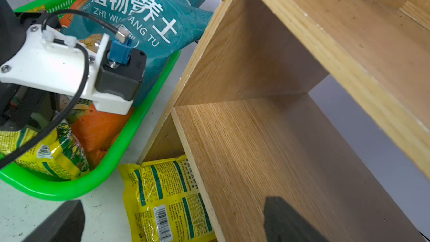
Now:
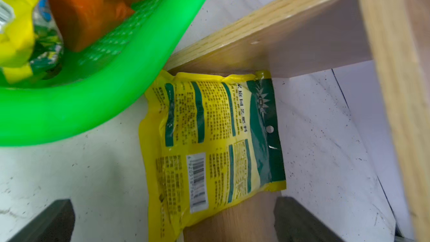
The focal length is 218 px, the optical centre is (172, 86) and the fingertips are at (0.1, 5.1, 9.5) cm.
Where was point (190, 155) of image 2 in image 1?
[155, 207]
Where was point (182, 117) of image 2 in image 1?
[147, 186]
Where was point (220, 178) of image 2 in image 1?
[179, 219]
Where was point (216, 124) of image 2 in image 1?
[169, 186]
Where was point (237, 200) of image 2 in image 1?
[201, 237]
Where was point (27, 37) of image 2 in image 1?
[68, 162]
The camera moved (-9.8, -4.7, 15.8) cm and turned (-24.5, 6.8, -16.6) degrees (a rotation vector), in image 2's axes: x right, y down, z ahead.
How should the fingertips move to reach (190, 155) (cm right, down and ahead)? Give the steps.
Same point in image 1: (155, 207)
Lens distortion: small
Without the rotation = (155, 207) rotated by (24.5, -6.8, 16.6) degrees = (114, 94)
Disparity in x = 114 - 190 = -76 px
Pixels from centre = 114 - 172 = -58 px
Depth = (focal length * move right - pixels from centre * move ahead) / disparity = (218 * (-9.8) - (-58) * 15.8) / (-76) = (-2136.4 - (-916.4)) / (-76) = -1220 / (-76) = 16.1 cm
Right of the camera: about 1.4 cm
Down from the camera: about 4.7 cm
From the fingertips = (right, down, depth) - fingertips = (1.4, 4.7, 16.1) - (0.1, 5.1, 9.5) = (1.3, -0.4, 6.6) cm
Between the fingers? no
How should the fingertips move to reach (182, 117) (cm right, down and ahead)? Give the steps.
Same point in image 1: (147, 186)
Lens distortion: small
Without the rotation = (147, 186) rotated by (24.5, -6.8, 16.6) degrees = (110, 75)
Disparity in x = 110 - 182 = -72 px
Pixels from centre = 110 - 172 = -62 px
Depth = (focal length * move right - pixels from centre * move ahead) / disparity = (218 * (-9.8) - (-62) * 15.8) / (-72) = (-2136.4 - (-979.6)) / (-72) = -1156.8 / (-72) = 16.1 cm
Right of the camera = (x - centre x) * depth / focal length = (182 - 172) * 16.1 / 218 = 0.7 cm
Down from the camera = (y - centre y) * depth / focal length = (117 - 86) * 16.1 / 218 = 2.3 cm
From the fingertips = (right, down, depth) - fingertips = (0.7, 2.3, 16.1) - (0.1, 5.1, 9.5) = (0.6, -2.8, 6.6) cm
Between the fingers? no
